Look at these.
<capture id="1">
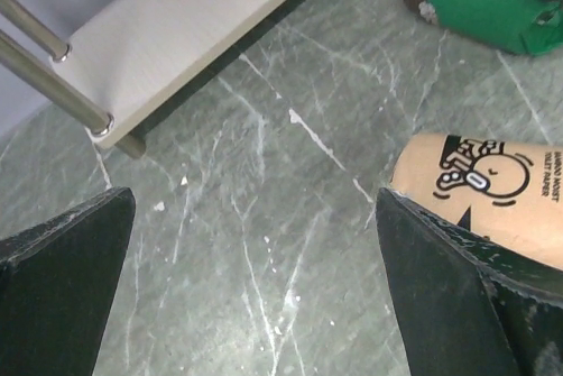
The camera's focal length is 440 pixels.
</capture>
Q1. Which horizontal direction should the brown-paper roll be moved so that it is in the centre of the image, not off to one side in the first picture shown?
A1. Left

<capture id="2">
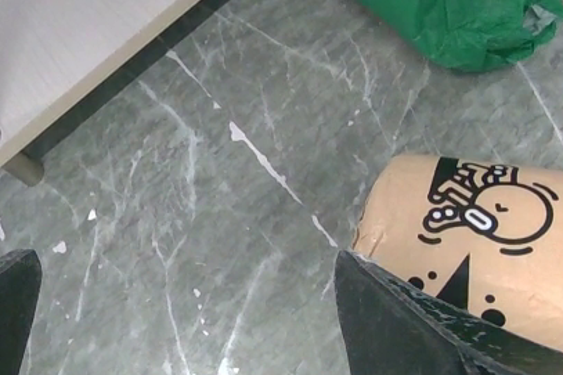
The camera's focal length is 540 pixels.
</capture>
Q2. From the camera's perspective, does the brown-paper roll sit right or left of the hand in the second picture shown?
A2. Right

